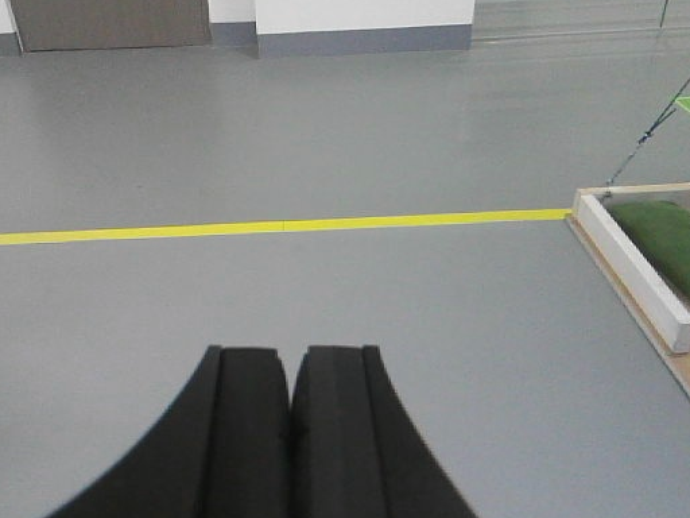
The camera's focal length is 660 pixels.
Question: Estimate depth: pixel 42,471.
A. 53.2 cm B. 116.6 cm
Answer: B

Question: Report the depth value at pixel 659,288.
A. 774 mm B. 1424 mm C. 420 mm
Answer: B

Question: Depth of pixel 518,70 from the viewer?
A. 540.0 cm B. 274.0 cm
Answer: B

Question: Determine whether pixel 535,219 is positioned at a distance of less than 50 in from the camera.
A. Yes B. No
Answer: B

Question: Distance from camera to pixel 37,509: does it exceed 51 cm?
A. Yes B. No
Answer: A

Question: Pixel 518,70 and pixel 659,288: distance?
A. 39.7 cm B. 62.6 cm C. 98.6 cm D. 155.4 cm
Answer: D

